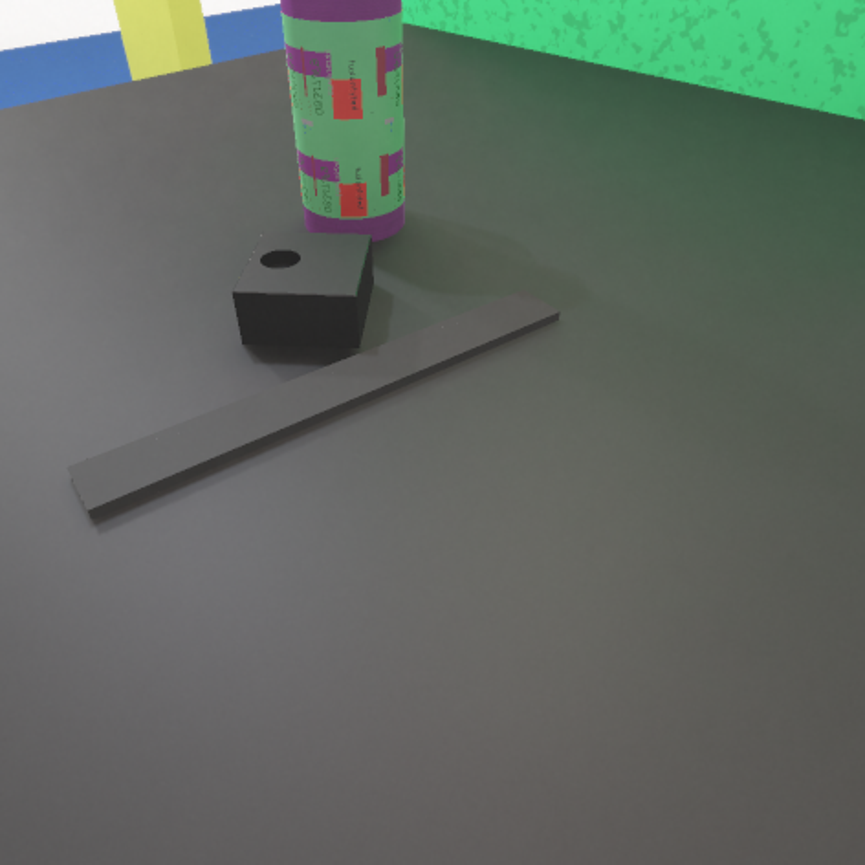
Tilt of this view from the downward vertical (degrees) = 49
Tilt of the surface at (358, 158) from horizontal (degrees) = 90
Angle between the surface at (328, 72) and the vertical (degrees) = 0
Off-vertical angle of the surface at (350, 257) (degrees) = 90
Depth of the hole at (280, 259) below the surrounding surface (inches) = 0.3
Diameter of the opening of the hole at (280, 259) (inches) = 0.7
